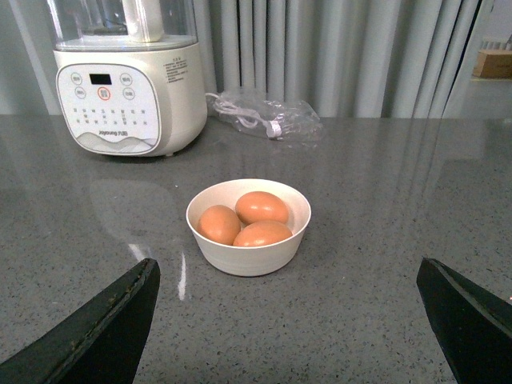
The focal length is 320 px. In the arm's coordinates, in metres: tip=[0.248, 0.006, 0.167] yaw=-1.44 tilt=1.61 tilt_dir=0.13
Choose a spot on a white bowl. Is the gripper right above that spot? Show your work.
White bowl: pixel (235, 260)
Going straight down, the gripper lands: below the image
Offset right in the image ≈ -0.029 m
Offset up in the image ≈ 0.138 m
Image right, in the arm's axes = (cos(yaw), sin(yaw)) = (cos(-1.44), sin(-1.44)) = (0.130, -0.991)
Image up, in the arm's axes = (-sin(yaw), cos(yaw)) = (0.991, 0.130)
Move = offset right · image right + offset up · image up = -0.029 · (0.130, -0.991) + 0.138 · (0.991, 0.130) = (0.133, 0.047) m
New position = tip + move = (0.248, 0.006) + (0.133, 0.047) = (0.381, 0.053) m
Length of the move = √(0.133² + 0.047²) = 0.141 m
Lined up (within 0.02 m)? 0.141 ≥ 0.02, so no
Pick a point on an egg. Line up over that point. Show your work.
Egg: pixel (219, 223)
Going straight down, the gripper lands: below the image
Offset right in the image ≈ -0.046 m
Offset up in the image ≈ 0.174 m
Image right, in the arm's axes = (cos(yaw), sin(yaw)) = (cos(-1.44), sin(-1.44)) = (0.130, -0.991)
Image up, in the arm's axes = (-sin(yaw), cos(yaw)) = (0.991, 0.130)
Move = offset right · image right + offset up · image up = -0.046 · (0.130, -0.991) + 0.174 · (0.991, 0.130) = (0.166, 0.068) m
New position = tip + move = (0.248, 0.006) + (0.166, 0.068) = (0.414, 0.074) m
Length of the move = √(0.166² + 0.068²) = 0.179 m
Lined up to begin with (within 0.02 m)? 0.179 ≥ 0.02, so no
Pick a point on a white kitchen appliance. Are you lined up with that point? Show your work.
White kitchen appliance: pixel (130, 87)
Going straight down, the gripper lands: below the image
Offset right in the image ≈ -0.181 m
Offset up in the image ≈ 0.377 m
Image right, in the arm's axes = (cos(yaw), sin(yaw)) = (cos(-1.44), sin(-1.44)) = (0.130, -0.991)
Image up, in the arm's axes = (-sin(yaw), cos(yaw)) = (0.991, 0.130)
Move = offset right · image right + offset up · image up = -0.181 · (0.130, -0.991) + 0.377 · (0.991, 0.130) = (0.350, 0.228) m
New position = tip + move = (0.248, 0.006) + (0.350, 0.228) = (0.598, 0.234) m
Length of the move = √(0.350² + 0.228²) = 0.418 m
Lined up (within 0.02 m)? 0.418 ≥ 0.02, so no
